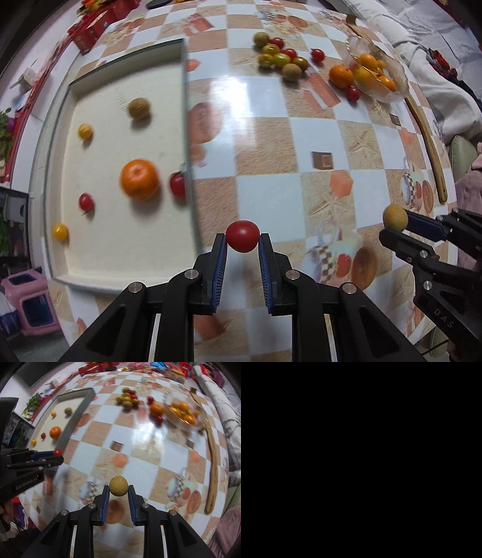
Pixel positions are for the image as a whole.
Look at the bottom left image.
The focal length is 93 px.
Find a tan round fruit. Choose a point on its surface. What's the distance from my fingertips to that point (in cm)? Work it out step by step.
Where the fingertips would meet: at (118, 490), depth ≈ 12.9 cm
Tan round fruit: at (119, 488), depth ≈ 11.0 cm
Forward = object depth - fingertip depth = 11.0 - 12.9 = -1.9 cm
Right of the fingertips ≈ 0.0 cm
Down from the fingertips ≈ -0.8 cm
Distance = sqrt(forward^2 + right^2 + down^2) = sqrt((-1.9)^2 + 0.0^2 + (-0.8)^2) = 2.1 cm
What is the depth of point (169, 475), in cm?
16.5
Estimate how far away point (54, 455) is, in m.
0.150
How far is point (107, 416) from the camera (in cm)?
22.3
